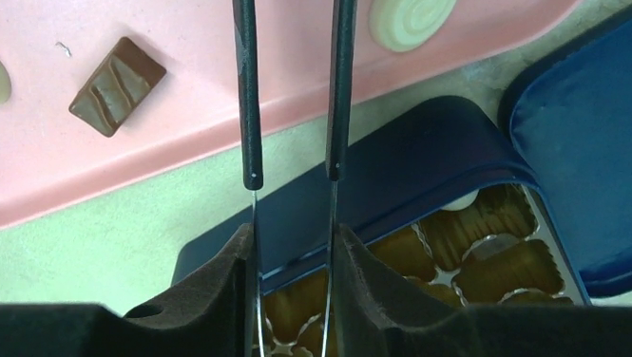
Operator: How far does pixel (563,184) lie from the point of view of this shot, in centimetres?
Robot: approx. 22.0 centimetres
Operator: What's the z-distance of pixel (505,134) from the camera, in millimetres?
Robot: approx. 191 millimetres
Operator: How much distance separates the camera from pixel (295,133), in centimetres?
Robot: approx. 19.1 centimetres
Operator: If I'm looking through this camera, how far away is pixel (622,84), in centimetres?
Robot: approx. 18.7 centimetres
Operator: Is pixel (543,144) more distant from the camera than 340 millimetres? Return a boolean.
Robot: false
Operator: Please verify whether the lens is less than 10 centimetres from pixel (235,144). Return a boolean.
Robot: false
